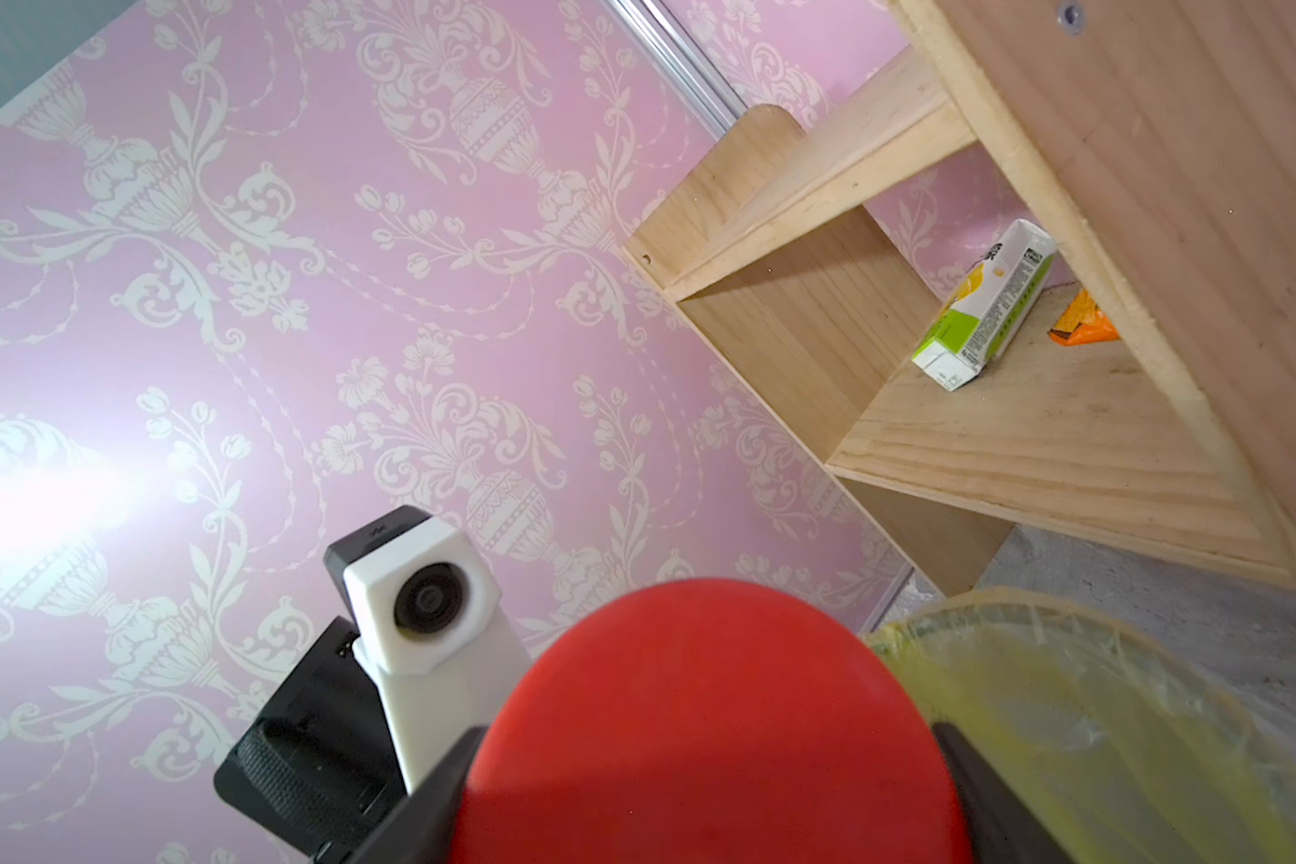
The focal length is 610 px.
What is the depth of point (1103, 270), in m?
0.191
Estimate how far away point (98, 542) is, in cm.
55.5
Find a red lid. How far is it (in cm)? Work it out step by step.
Position in the image: (709, 811)
Edges: (469, 775), (947, 772)
Size in pixels = √((947 − 469)² + (775 − 772)²) = 478 px
Physical size ≈ 6.1 cm
Depth = focal length × physical size ÷ size in pixels = 610 × 6.1 ÷ 478 = 7.8 cm
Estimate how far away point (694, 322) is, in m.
0.551
